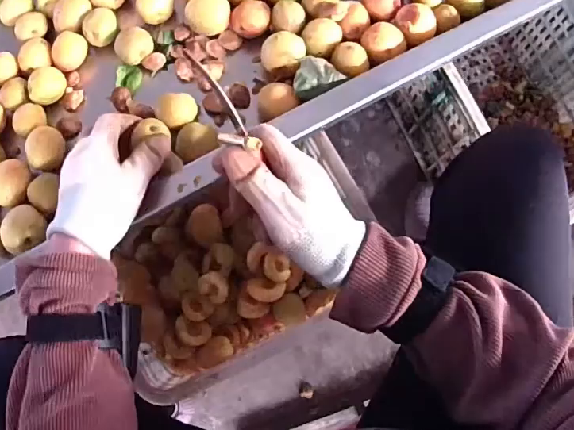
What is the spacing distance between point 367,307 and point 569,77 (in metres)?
0.785

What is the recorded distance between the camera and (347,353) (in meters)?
0.860

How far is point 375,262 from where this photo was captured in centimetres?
34.1

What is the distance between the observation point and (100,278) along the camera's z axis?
1.122 feet

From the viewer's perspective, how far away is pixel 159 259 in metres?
0.666

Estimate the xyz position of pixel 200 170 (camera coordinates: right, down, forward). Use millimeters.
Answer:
(-76, -39, 425)

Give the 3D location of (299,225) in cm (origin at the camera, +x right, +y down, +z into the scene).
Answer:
(0.8, 0.7, 33.2)

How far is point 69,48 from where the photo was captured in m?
0.477

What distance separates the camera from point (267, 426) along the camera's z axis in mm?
804

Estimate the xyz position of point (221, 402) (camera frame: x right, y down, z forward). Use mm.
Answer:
(-109, 333, 814)

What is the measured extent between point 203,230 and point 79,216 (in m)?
0.307

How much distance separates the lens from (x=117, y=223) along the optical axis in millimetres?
362

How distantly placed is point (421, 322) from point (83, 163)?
0.287 meters

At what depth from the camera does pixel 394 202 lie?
923mm

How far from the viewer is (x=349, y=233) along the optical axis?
0.346 m

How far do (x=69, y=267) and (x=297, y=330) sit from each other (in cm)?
59.1
